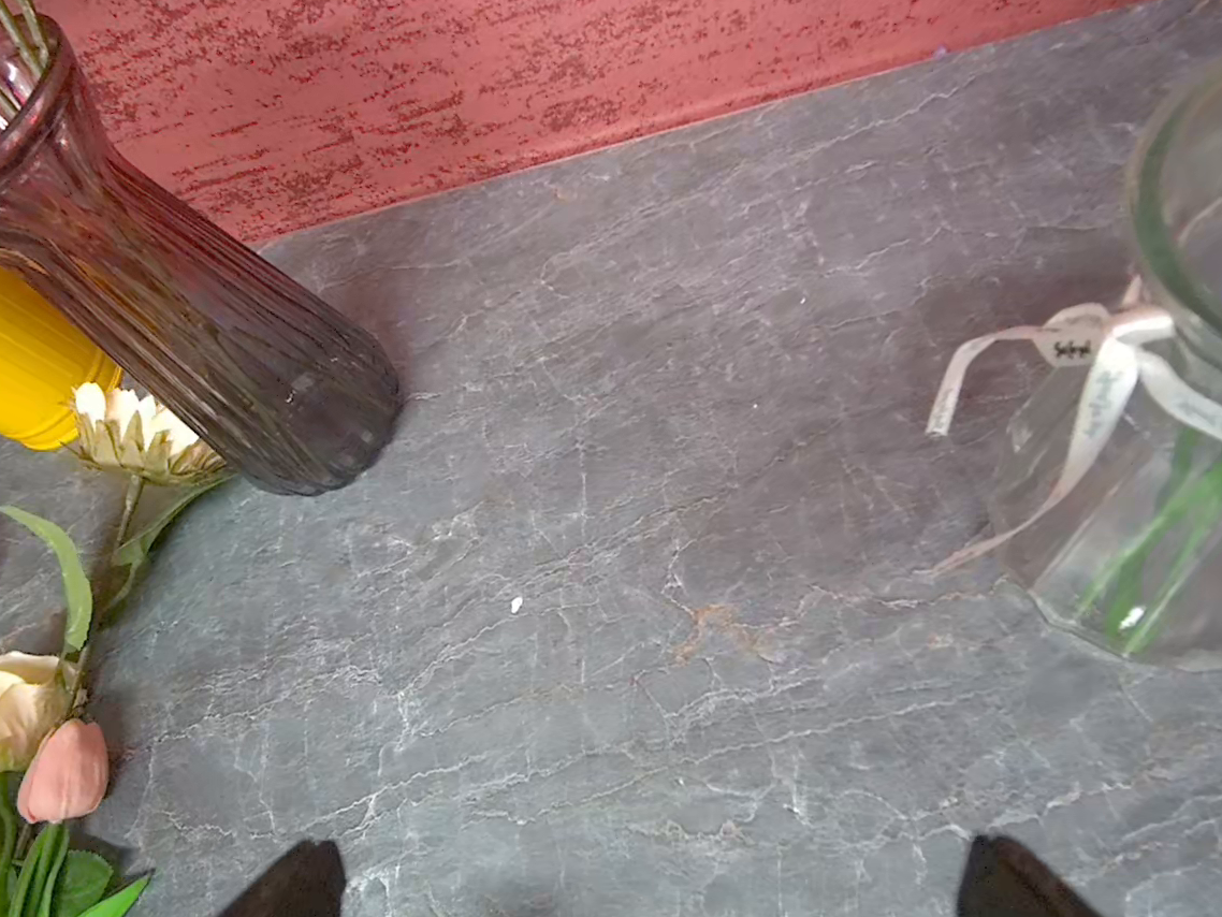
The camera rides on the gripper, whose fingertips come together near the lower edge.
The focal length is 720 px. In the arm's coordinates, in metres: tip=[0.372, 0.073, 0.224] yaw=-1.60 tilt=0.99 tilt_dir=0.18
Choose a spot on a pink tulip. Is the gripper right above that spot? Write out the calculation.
Pink tulip: at (61, 772)
Where the gripper would land: (807, 891)
Gap right in the image ≈ -0.347 m
Gap up in the image ≈ 0.044 m
Image right, in the arm's axes = (cos(yaw), sin(yaw)) = (cos(-1.60), sin(-1.60)) = (-0.029, -1.000)
Image up, in the arm's axes = (-sin(yaw), cos(yaw)) = (1.000, -0.029)
Move = gap right · image right + gap up · image up = -0.347 · (-0.029, -1.000) + 0.044 · (1.000, -0.029) = (0.054, 0.346) m
New position = tip + move = (0.372, 0.073) + (0.054, 0.346) = (0.426, 0.419) m
Distance to move = √(0.054² + 0.346²) = 0.350 m
Lined up (within 0.02 m)? 0.350 ≥ 0.02, so no
